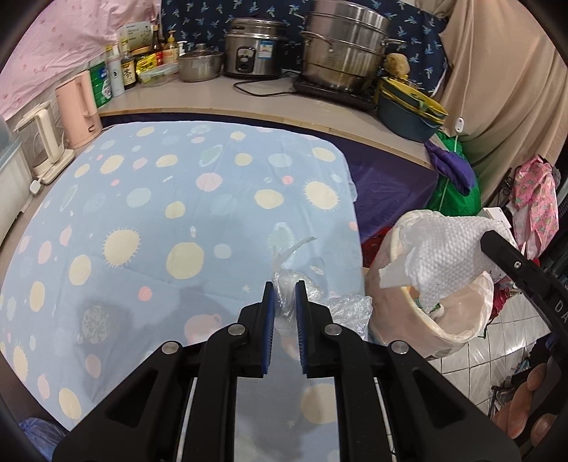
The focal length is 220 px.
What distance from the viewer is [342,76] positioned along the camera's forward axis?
542 millimetres

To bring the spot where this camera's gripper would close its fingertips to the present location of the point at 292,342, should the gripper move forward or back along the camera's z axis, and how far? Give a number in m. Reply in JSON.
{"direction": "forward", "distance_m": 0.089}

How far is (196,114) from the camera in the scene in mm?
486

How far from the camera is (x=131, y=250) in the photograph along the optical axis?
0.246m

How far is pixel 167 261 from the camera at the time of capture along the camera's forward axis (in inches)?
9.82

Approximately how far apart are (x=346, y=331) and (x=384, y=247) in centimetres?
29.8

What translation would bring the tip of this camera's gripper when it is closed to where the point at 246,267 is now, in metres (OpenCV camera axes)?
(-0.048, 0.012, 0.136)

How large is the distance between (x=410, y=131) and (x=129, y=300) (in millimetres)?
748

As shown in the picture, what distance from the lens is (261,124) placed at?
497 millimetres

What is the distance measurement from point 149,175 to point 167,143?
0.365 feet

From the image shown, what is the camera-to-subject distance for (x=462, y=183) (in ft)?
1.477

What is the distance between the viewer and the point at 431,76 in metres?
0.591

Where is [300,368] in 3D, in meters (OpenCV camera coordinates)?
(0.017, 0.150, 0.203)

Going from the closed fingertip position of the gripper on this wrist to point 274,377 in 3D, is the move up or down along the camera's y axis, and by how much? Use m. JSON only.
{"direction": "down", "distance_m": 0.121}

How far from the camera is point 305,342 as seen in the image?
0.235 ft

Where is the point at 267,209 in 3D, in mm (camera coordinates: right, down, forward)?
(-26, -31, 329)

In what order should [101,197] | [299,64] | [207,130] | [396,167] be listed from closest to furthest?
[101,197] < [207,130] < [396,167] < [299,64]

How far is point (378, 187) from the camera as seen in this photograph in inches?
27.16

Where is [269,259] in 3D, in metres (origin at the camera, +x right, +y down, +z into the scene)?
(-0.019, 0.037, 0.279)

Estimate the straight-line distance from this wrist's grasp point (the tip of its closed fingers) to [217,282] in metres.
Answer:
0.143

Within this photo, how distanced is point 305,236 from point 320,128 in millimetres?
310

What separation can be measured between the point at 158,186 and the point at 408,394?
39.9 cm

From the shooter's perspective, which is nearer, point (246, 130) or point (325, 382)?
point (325, 382)

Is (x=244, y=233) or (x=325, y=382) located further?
(x=244, y=233)

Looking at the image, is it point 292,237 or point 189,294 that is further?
point 292,237

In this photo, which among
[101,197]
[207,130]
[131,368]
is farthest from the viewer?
[207,130]

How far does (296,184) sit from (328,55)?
1.520ft
